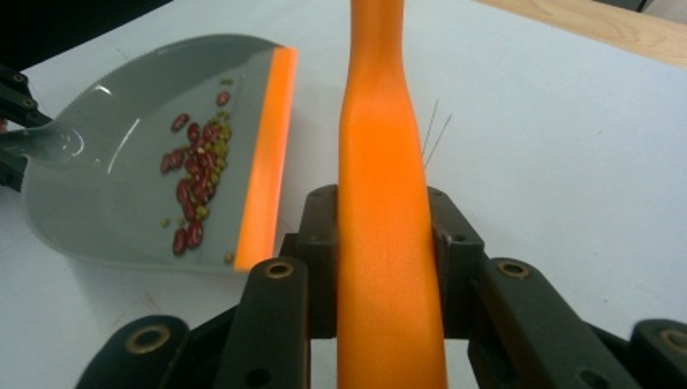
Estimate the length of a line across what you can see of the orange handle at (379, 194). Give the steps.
Real size: about 2.2 cm
Edges: (339, 196), (427, 193)
Apparent size = sqrt((427 - 339)^2 + (196 - 193)^2) = 88 px
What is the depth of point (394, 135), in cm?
9.6
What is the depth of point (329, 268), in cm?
7.7
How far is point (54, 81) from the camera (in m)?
0.36
